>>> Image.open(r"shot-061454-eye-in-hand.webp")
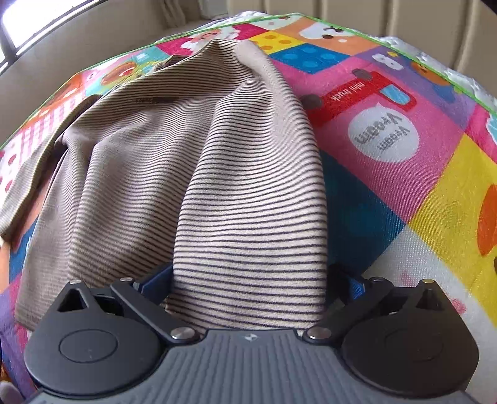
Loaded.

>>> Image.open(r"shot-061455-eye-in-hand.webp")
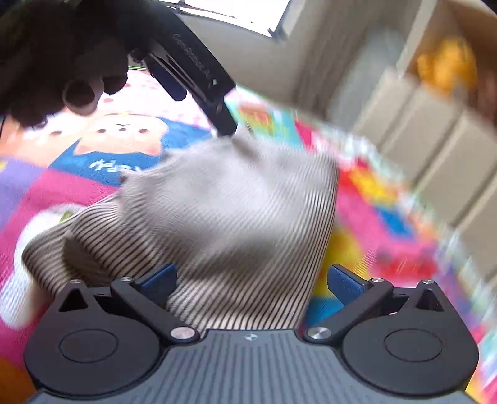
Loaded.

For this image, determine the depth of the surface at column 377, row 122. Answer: 69.6 centimeters.
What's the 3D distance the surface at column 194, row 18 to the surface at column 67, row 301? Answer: 144.4 centimeters.
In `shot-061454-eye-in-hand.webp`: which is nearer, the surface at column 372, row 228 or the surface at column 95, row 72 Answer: The surface at column 372, row 228.
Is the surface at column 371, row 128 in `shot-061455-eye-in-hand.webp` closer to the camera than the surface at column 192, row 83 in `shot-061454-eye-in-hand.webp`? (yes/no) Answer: No.
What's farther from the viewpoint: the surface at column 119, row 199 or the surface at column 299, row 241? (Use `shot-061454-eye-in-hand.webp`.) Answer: The surface at column 119, row 199.
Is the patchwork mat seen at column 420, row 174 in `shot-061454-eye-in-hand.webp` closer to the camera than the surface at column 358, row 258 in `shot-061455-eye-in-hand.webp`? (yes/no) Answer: Yes.
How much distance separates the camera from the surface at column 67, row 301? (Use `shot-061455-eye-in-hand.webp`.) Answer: 6.1 centimeters.
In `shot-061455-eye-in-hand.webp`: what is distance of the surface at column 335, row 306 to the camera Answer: 16.8 centimeters.
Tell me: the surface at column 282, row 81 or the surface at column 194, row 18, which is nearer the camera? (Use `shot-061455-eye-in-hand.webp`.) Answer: The surface at column 194, row 18.
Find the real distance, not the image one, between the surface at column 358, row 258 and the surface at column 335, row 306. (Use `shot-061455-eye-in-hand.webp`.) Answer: 6.9 centimeters.
